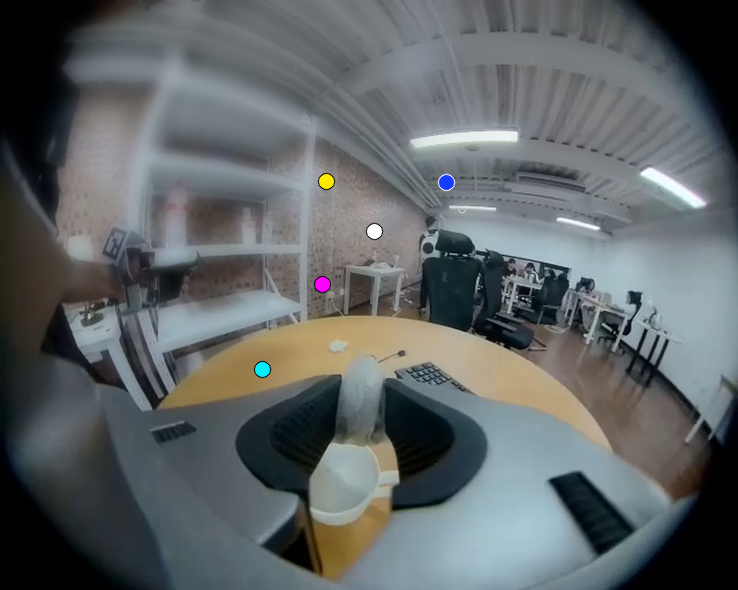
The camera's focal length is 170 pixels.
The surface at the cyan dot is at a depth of 1.2 feet.
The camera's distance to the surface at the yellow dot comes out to 6.0 feet.
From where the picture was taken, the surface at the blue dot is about 11.1 feet away.
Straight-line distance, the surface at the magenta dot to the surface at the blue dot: 11.8 feet.
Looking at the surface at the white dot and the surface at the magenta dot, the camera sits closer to the surface at the magenta dot.
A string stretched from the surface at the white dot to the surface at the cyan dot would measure 9.2 feet.
